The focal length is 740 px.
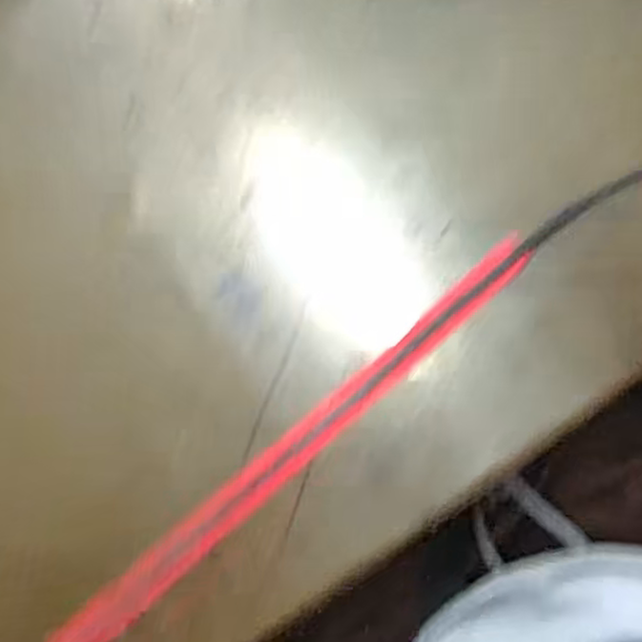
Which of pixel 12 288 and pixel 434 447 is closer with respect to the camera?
pixel 434 447

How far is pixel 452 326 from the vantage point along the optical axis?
1.010 ft

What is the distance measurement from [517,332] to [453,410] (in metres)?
0.044

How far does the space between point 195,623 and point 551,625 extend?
177mm

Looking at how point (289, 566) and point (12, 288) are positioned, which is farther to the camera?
point (12, 288)

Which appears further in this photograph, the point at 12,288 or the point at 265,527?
the point at 12,288

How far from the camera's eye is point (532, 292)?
0.303 m

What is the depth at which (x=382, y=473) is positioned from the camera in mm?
319

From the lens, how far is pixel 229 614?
0.332m

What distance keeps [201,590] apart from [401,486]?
0.320 feet

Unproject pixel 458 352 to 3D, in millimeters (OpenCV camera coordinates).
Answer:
(60, 14, 308)

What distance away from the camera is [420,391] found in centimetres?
31.1

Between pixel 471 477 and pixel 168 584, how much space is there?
0.139 meters

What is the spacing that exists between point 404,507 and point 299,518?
4.6 centimetres

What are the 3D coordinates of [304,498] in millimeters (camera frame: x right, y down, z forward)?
(-4, 77, 324)

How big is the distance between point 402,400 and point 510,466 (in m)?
0.057

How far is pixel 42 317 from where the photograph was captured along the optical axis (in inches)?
19.36

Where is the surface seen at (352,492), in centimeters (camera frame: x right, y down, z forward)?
(1.6, 7.5, 32.2)

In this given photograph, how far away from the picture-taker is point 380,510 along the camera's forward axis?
32.1cm

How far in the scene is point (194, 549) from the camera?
0.336 metres

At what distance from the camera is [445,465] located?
31.4 centimetres
